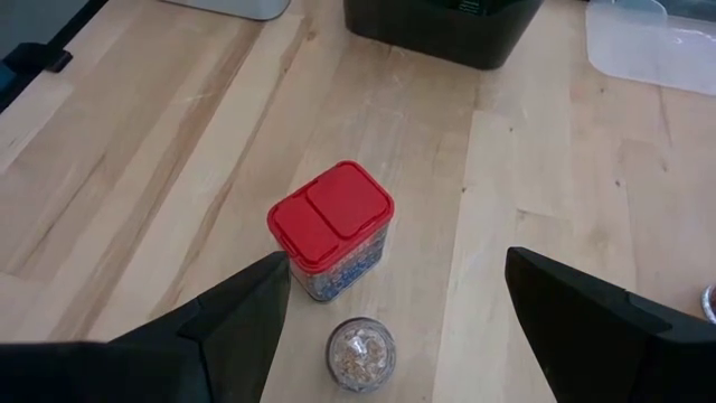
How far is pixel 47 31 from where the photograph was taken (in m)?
0.37

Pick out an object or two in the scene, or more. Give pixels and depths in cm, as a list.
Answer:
- red tin (331, 228): 19.8 cm
- small round jar (363, 353): 19.1 cm

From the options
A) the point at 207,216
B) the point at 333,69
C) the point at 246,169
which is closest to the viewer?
the point at 207,216

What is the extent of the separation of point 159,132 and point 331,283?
0.22m

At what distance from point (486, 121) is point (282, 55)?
21.5 cm

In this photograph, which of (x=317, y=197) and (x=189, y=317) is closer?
(x=189, y=317)

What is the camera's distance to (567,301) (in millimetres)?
77

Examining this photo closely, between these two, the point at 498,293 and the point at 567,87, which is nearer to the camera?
the point at 498,293

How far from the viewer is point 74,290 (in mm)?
256

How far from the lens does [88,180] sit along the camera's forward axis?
0.975 feet

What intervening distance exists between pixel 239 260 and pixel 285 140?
11.4 cm

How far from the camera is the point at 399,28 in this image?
361mm

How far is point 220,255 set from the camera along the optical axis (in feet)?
0.89

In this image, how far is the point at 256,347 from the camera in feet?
0.26

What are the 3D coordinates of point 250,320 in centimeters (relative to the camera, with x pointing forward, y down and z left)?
(7.6, 2.5, 2.3)

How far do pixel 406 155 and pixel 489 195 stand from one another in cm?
7.8

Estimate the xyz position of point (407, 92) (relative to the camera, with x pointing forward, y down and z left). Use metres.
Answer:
(0.354, -0.109, -0.047)

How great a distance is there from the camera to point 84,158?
1.008 ft
